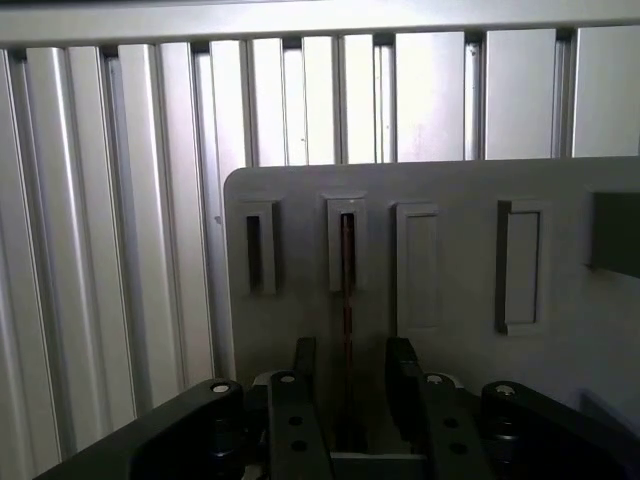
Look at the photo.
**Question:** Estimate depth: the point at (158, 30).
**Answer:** Depth: 168 millimetres.

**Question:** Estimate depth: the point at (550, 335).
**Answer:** Depth: 179 millimetres.

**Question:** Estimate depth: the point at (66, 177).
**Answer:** Depth: 177 millimetres.

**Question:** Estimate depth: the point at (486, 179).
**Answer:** Depth: 168 millimetres.

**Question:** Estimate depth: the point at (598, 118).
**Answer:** Depth: 173 millimetres.

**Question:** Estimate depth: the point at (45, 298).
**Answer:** Depth: 185 millimetres.

